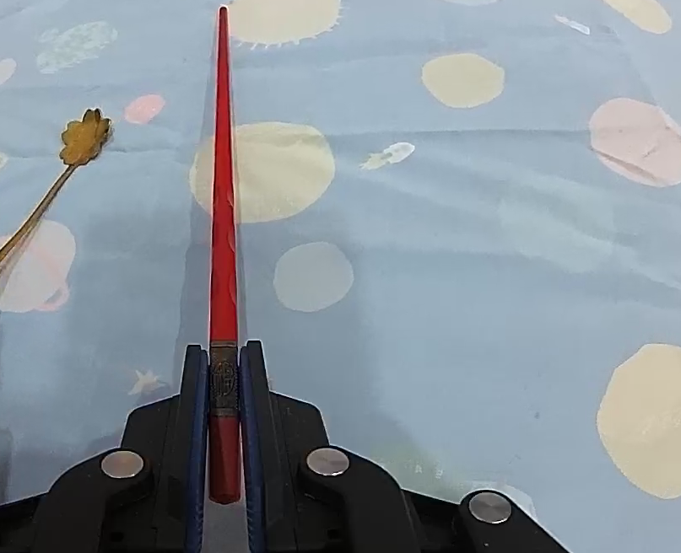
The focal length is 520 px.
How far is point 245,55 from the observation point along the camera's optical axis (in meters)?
0.223

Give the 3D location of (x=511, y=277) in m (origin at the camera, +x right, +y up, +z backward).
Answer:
(0.053, -0.001, -0.157)

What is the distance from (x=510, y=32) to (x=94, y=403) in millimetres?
229

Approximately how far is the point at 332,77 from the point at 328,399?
0.134 meters

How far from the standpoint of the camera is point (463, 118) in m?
0.191

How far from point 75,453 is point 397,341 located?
100 mm

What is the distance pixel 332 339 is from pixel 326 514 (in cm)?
7.9

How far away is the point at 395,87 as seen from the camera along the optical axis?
20.3cm

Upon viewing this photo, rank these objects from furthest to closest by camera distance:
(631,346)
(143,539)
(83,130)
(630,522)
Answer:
(83,130), (631,346), (630,522), (143,539)

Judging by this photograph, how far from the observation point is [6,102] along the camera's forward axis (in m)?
0.227

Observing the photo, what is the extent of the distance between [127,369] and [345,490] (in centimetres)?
9.8

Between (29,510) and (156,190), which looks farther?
(156,190)

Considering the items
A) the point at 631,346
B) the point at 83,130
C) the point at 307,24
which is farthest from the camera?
the point at 307,24

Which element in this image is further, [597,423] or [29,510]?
[597,423]

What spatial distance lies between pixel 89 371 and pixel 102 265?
4.1cm

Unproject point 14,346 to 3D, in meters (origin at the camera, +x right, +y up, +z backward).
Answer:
(-0.110, -0.026, -0.153)

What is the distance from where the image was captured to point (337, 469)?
0.260 ft

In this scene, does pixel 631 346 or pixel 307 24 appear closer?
pixel 631 346

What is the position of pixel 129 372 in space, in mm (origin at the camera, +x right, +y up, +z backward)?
(-63, -30, -148)

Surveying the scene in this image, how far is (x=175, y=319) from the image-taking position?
15.7 centimetres

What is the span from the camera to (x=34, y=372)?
0.148 m

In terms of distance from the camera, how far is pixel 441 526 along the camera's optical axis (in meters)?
0.076

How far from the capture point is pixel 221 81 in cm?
20.1
